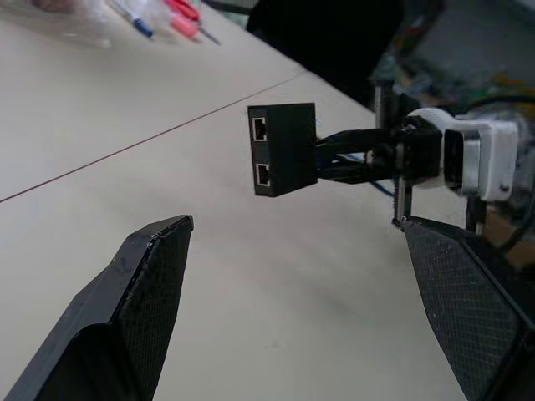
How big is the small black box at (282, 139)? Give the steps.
Actual size ≈ 4.8 cm
Endpoints: (281, 105), (285, 193)
Size in the image = √((285 − 281)² + (193 − 105)²) = 88 px
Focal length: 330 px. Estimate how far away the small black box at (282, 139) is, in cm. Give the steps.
Depth = focal length × actual size ÷ size in the image = 330 × 4.8 ÷ 88 = 18.0 cm
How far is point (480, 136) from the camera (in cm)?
20.4
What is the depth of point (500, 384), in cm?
6.1
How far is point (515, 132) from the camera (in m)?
0.199
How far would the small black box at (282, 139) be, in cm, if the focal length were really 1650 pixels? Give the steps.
Depth = focal length × actual size ÷ size in the image = 1650 × 4.8 ÷ 88 = 90.0 cm
